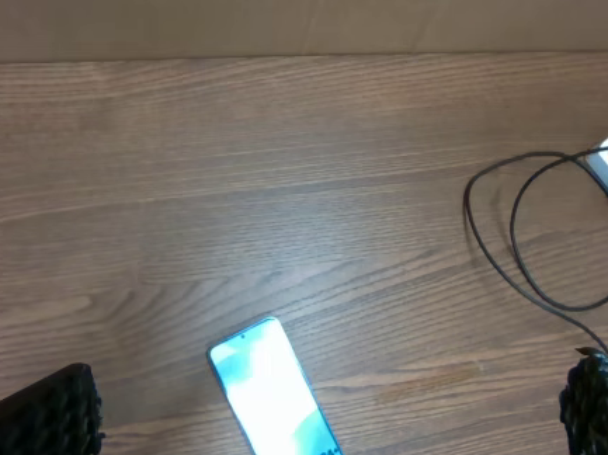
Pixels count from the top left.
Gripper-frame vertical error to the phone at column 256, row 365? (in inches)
Move 9.7 in down.
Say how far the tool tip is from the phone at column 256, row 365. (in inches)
It measures 14.6 in.
